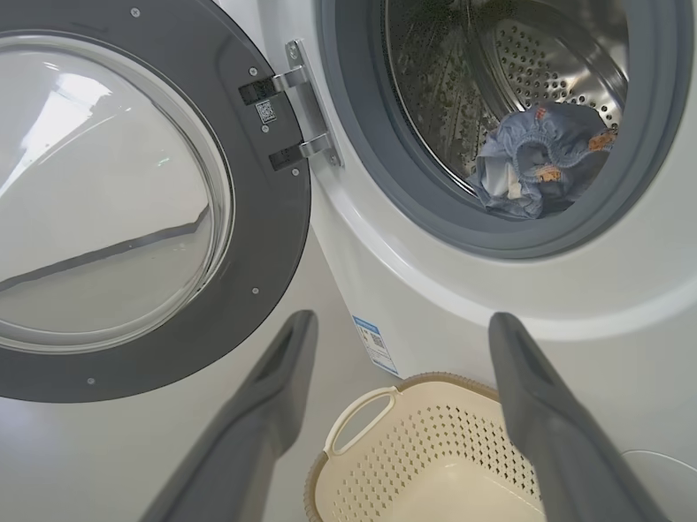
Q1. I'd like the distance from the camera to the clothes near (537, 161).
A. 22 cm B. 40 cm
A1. B

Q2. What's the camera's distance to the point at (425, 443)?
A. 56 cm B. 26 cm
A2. A

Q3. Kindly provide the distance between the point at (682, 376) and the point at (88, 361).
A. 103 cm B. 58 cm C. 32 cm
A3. B

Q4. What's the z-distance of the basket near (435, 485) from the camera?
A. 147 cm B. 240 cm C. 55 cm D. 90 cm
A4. C

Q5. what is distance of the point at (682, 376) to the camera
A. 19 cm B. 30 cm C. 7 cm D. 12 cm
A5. B

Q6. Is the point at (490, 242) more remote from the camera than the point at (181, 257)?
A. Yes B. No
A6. B

